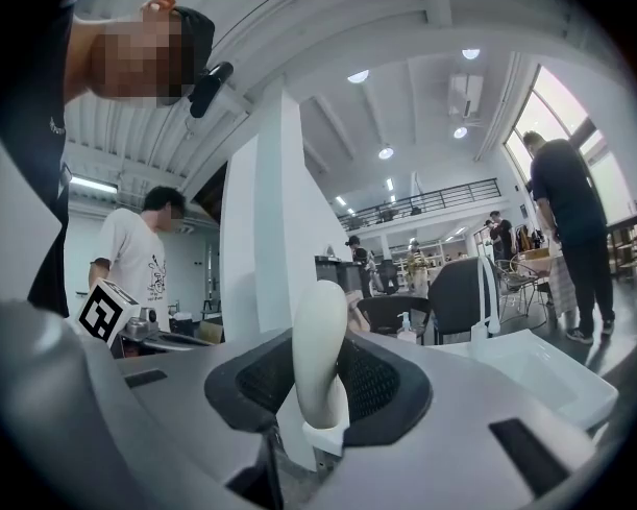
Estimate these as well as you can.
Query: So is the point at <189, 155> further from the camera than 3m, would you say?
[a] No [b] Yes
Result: [a] No
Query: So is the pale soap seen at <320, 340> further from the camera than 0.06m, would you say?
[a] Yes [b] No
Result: [a] Yes
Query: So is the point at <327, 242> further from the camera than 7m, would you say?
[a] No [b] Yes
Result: [a] No
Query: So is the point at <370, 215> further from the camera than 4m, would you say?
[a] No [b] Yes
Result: [b] Yes
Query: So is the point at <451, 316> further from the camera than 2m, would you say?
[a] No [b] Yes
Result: [a] No
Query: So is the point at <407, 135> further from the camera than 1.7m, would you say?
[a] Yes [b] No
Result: [a] Yes
